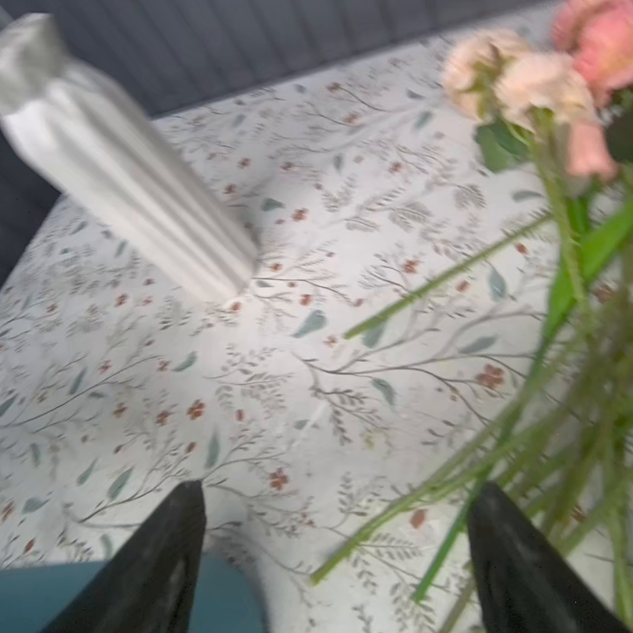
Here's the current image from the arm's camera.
State the lateral offset of the stem at (x=537, y=223) with respect to the gripper tips. (Unit: centimeters) Round it. Answer in JSON. Count right as positive.
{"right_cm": 16}
State the lateral offset of the white vase at (x=82, y=133) with respect to the gripper tips. (Unit: centimeters) Round it. Answer in JSON. Count right as positive.
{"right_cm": -16}
In the wrist camera, up or down from the end effector centerline, how far is the white vase at (x=82, y=133), in centimeters? Round it. Answer in JSON. Use signs: + is up.
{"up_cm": 4}
By how much should the gripper move forward to bring its tips level with the white vase at (x=82, y=133), in centimeters? Round it. Answer in JSON.
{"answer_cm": 22}
What's the distance to the stem at (x=537, y=223) from the camera position, in centimeters? Round it. Answer in JSON.
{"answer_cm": 31}
